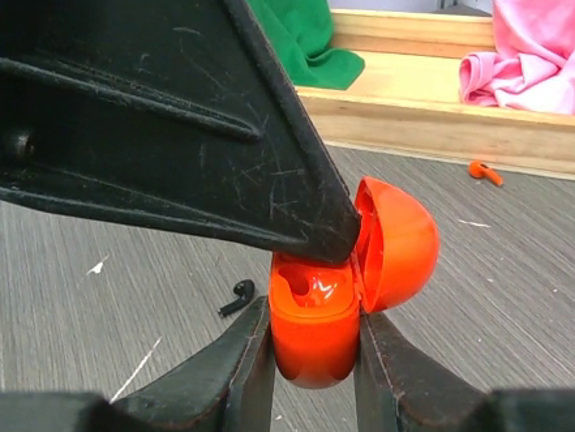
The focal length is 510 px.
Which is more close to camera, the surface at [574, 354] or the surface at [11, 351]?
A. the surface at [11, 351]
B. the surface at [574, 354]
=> B
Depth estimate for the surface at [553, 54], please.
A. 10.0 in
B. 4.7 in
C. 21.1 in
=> C
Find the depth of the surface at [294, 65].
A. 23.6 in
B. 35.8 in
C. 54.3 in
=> A
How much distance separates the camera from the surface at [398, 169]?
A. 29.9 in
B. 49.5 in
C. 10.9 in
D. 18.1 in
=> D
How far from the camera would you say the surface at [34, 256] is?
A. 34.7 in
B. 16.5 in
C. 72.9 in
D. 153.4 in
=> B
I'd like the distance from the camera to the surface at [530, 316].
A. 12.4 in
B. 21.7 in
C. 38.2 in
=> A
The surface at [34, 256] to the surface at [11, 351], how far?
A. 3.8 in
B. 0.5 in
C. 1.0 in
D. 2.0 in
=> A
